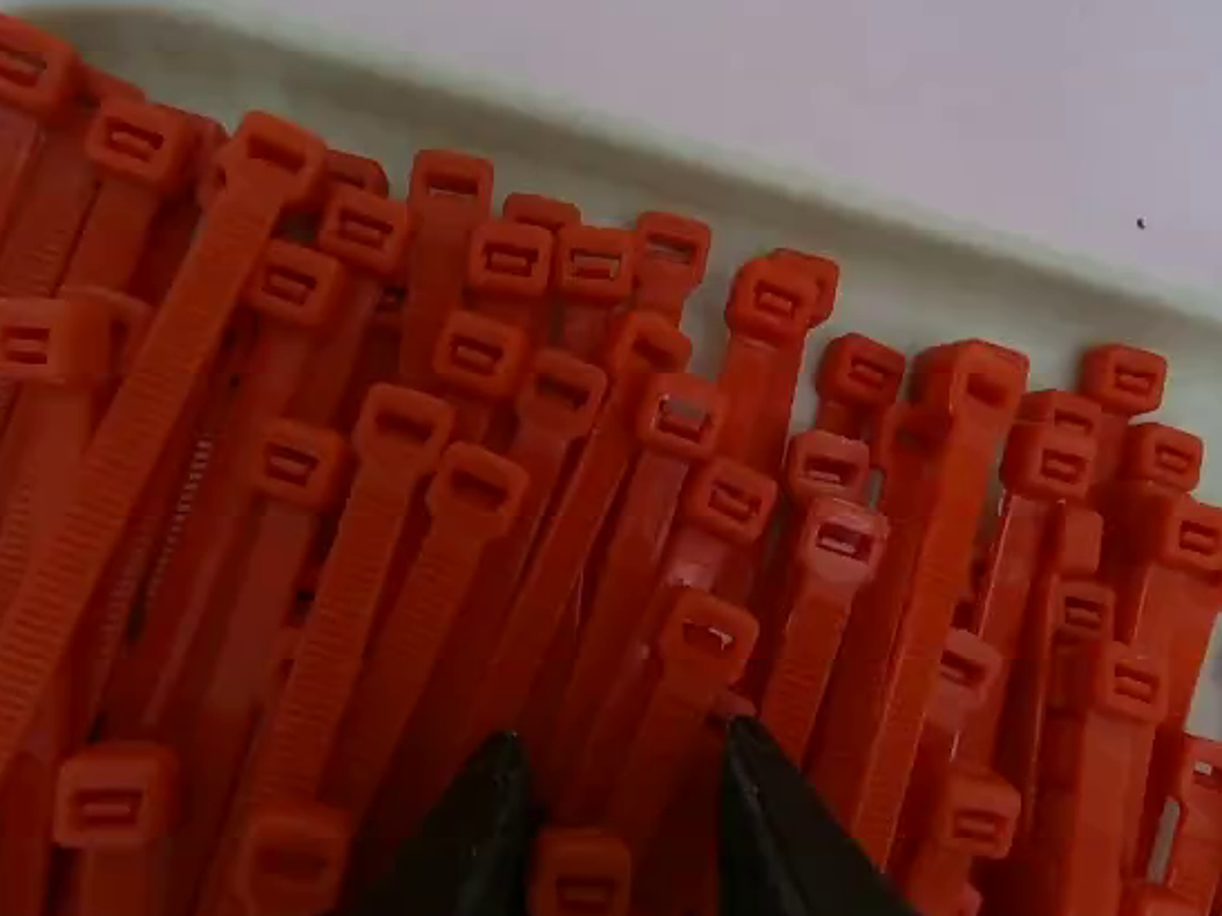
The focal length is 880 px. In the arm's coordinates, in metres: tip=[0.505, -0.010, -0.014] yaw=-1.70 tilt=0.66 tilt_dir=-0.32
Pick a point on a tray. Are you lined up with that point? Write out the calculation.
Tray: at (925, 282)
Where the gripper would land if lowered straight down: (624, 769)
Gap right in the picture: about 0.040 m
Gap up in the picture: about 0.058 m
Picture right, in the arm's axes = (cos(yaw), sin(yaw)) = (cos(-1.70), sin(-1.70)) = (-0.129, -0.992)
Picture up, in the arm's axes = (-sin(yaw), cos(yaw)) = (0.992, -0.129)
Move = gap right * picture right + gap up * picture up = 0.040 * (-0.129, -0.992) + 0.058 * (0.992, -0.129) = (0.052, -0.047) m
New position = tip + move = (0.505, -0.010) + (0.052, -0.047) = (0.557, -0.057) m
Length of the move = sqrt(0.052^2 + (-0.047)^2) = 0.070 m
Lined up (within 0.02 m)? 0.070 >= 0.02, so no
